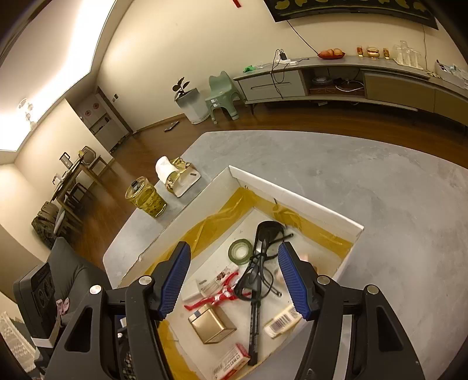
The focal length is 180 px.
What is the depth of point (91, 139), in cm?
302.7
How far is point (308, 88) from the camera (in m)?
1.17
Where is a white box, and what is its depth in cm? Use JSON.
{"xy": [330, 227], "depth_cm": 18.3}
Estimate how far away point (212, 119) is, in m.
1.94
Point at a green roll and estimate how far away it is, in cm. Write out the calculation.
Position in the image: (239, 257)
Endpoints: (234, 263), (246, 239)
Size in pixels = √((246 - 234)² + (263 - 239)²) = 27 px
Actual size ≈ 4.9 cm
Distance from the camera = focal length · actual size / size in pixels = 180 · 4.9 / 27 = 32.7 cm
